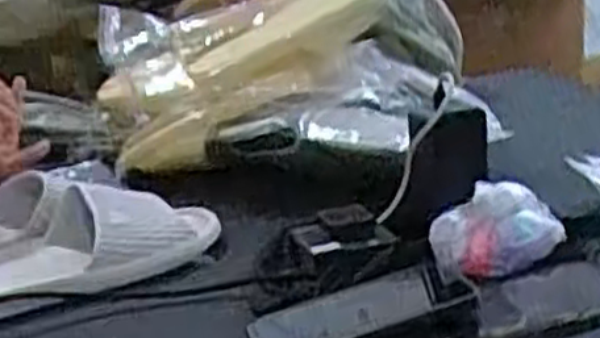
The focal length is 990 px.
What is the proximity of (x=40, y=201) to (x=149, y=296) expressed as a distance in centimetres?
19.0

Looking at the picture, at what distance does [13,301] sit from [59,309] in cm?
3.8

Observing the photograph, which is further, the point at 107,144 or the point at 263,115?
the point at 107,144

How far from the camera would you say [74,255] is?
907 mm

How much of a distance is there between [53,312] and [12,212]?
204mm

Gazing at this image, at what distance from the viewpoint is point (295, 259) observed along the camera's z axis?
0.847 m

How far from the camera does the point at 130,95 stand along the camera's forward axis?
122.3 centimetres

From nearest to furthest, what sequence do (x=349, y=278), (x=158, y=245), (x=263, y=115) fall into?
(x=349, y=278) → (x=158, y=245) → (x=263, y=115)

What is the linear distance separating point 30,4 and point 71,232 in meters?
0.570

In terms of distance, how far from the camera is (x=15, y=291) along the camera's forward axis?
798 mm

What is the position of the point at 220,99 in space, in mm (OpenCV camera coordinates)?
(-88, -77, 1094)

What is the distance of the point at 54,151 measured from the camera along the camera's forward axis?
129.5 cm

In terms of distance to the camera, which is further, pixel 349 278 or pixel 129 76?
pixel 129 76

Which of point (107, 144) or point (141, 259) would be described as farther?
point (107, 144)

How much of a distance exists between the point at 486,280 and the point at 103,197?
1.222 feet

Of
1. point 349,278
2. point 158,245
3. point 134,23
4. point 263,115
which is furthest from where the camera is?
point 134,23

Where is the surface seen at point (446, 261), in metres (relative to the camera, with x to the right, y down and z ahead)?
(0.121, 0.076, 0.821)

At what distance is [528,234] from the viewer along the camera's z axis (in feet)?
2.710

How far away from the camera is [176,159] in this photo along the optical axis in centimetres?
116.3

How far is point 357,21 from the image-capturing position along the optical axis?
1.155 meters

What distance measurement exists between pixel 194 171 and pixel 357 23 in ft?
0.852

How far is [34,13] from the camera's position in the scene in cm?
141.6

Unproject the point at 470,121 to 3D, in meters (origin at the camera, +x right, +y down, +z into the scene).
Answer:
(0.143, -0.040, 0.834)
